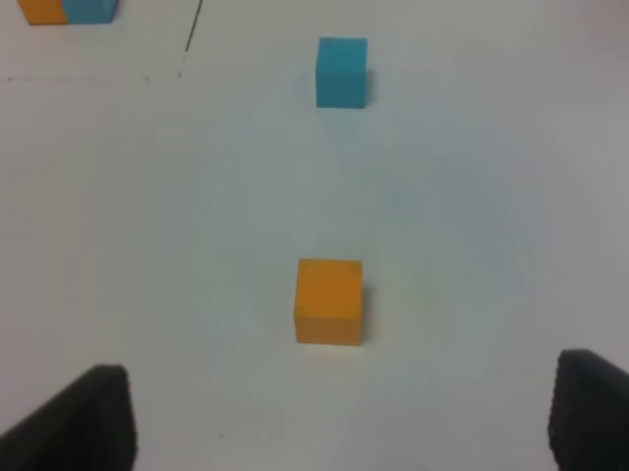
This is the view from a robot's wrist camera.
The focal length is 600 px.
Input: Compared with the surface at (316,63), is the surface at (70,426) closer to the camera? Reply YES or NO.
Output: YES
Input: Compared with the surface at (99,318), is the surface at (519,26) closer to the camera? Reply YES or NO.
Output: NO
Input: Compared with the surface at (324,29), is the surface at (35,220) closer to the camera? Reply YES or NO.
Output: YES
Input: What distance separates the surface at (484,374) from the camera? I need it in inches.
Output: 14.5 inches
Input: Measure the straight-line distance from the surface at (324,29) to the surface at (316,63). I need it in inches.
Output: 4.2 inches
